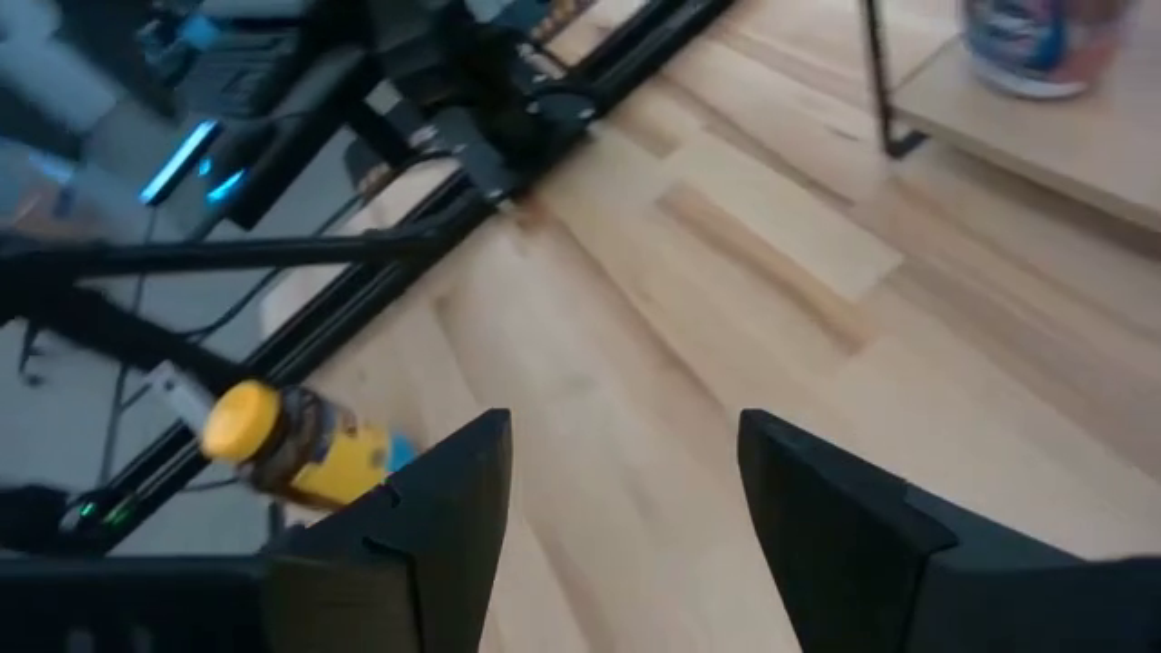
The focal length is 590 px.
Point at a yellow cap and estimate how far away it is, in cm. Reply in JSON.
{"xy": [243, 416], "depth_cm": 34.7}
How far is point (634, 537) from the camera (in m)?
0.334
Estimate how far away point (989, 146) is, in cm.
29.9
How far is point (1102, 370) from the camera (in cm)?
26.3
